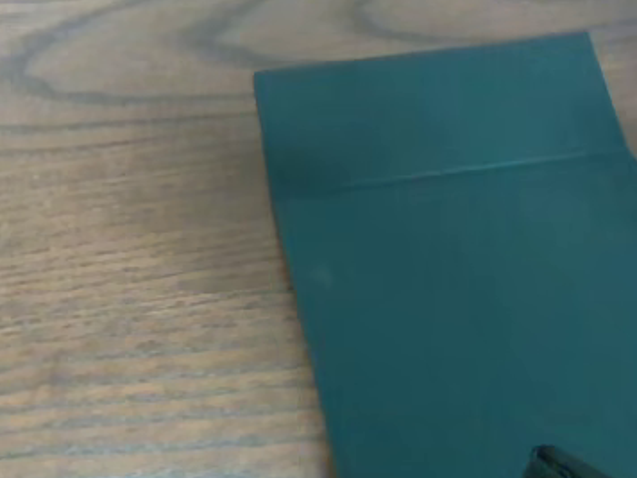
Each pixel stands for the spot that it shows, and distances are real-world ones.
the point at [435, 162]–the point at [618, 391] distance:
5.8 inches
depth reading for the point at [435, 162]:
13.1 inches
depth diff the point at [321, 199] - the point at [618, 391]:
2.9 inches
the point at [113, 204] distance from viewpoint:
12.0 inches
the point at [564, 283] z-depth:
11.0 inches
